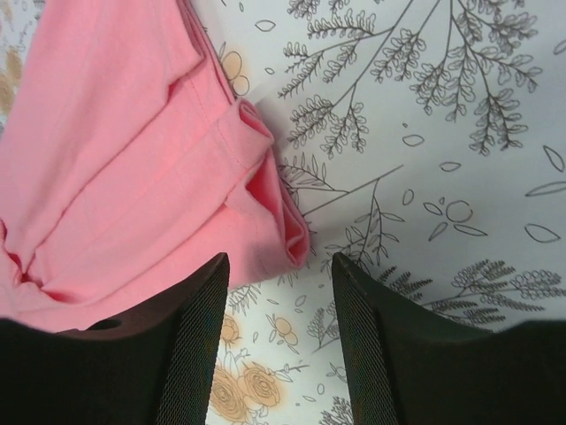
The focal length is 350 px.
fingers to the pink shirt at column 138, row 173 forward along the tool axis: 79 millimetres
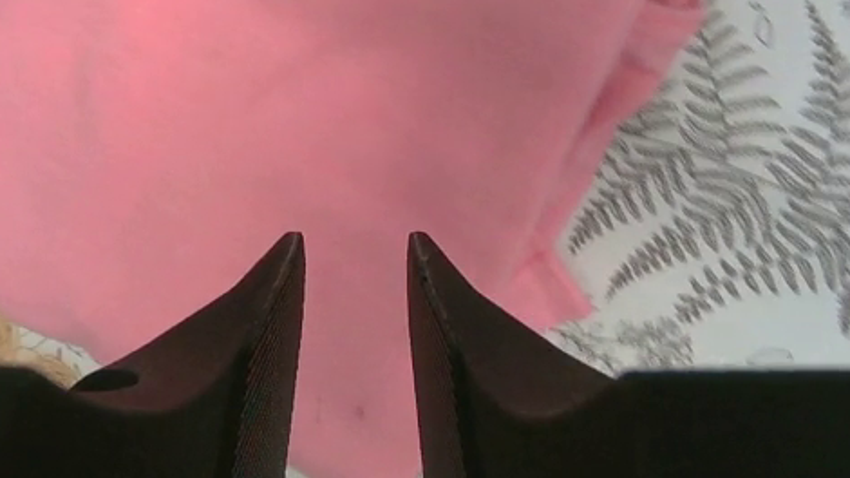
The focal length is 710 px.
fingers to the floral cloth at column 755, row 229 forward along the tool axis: 37 millimetres
